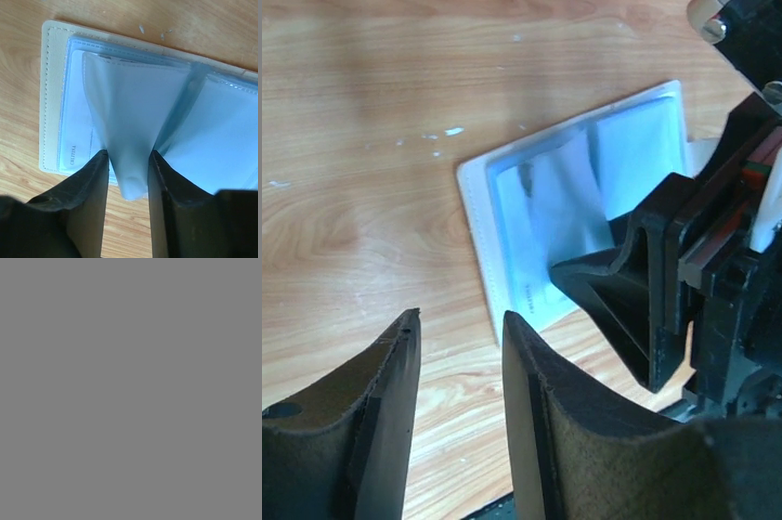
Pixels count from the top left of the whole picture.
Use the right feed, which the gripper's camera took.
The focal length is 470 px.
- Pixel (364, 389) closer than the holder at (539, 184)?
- yes
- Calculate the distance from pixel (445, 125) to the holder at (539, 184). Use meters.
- 0.058 m
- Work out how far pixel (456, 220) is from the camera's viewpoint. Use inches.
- 8.6 in
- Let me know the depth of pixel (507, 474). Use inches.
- 10.8 in
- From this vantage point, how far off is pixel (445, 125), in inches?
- 8.1 in
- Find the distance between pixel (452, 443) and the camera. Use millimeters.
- 246 mm
